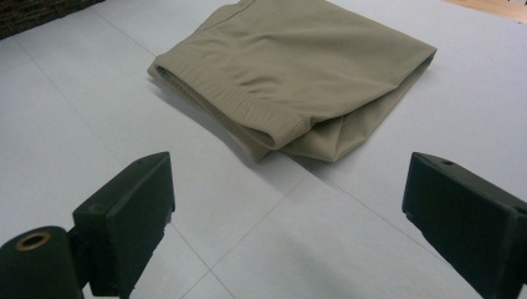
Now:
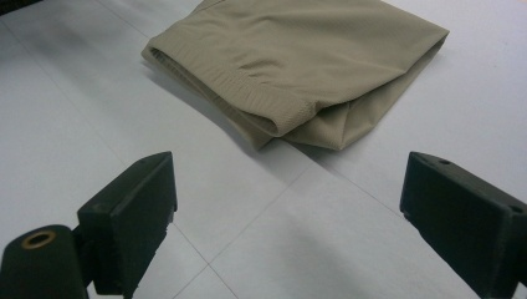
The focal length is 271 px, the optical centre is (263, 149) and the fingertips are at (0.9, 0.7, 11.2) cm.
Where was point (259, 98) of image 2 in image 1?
[258, 113]
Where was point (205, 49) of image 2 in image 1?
[207, 67]
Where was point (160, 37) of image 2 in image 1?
[166, 56]
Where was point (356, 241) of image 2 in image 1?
[349, 247]
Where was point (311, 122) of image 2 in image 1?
[306, 135]
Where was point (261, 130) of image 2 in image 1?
[259, 143]
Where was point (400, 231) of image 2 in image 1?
[392, 238]
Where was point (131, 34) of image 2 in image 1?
[137, 51]
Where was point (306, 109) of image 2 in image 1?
[301, 123]
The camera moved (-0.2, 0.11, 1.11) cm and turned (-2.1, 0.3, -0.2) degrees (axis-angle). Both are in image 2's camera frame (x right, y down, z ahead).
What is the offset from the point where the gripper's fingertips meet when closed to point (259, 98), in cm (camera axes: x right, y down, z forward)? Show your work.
Same point in image 1: (258, 113)
Lens distortion: small
With the camera's turn undone = (258, 113) rotated by (2.1, -0.3, 0.2) degrees = (257, 103)
Disparity in y = 103 − 98 = 5 px, too small to triangulate
Depth by eye ≈ 16.8 cm
Right of the camera = (x − centre x) × depth ÷ focal length = (259 − 263) × 16.8 ÷ 271 = -0.2 cm
Down from the camera = (y − centre y) × depth ÷ focal length = (98 − 149) × 16.8 ÷ 271 = -3.2 cm
From the fingertips = (right, down, depth) − fingertips = (-0.2, -3.2, 16.8) − (0.9, 0.7, 11.2) = (-1.1, -3.9, 5.6) cm
Would closing now pinch that exact spot? no
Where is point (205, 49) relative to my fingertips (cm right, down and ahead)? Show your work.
Same point in image 1: (207, 67)
Lens distortion: small
With the camera's turn undone = (207, 67) rotated by (2.1, -0.3, 0.2) degrees = (205, 56)
Disparity in y = 56 − 49 = 7 px, too small to triangulate
Depth by eye ≈ 20.1 cm
Right of the camera = (x − centre x) × depth ÷ focal length = (205 − 263) × 20.1 ÷ 271 = -4.3 cm
Down from the camera = (y − centre y) × depth ÷ focal length = (49 − 149) × 20.1 ÷ 271 = -7.4 cm
From the fingertips = (right, down, depth) − fingertips = (-4.3, -7.4, 20.1) − (0.9, 0.7, 11.2) = (-5.2, -8.1, 8.9) cm
Would closing now pinch that exact spot? no
